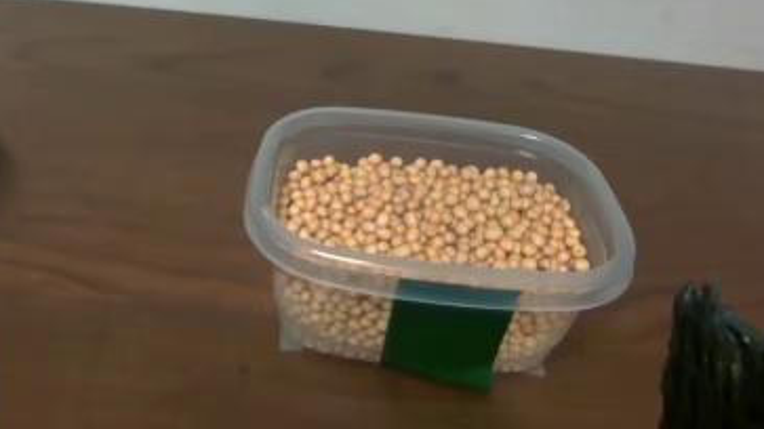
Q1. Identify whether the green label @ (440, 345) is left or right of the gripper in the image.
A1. Right

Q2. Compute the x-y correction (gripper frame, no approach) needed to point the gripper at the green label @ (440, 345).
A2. Right 5.3 centimetres, down 12.7 centimetres

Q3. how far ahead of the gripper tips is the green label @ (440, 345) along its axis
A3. 14.8 centimetres

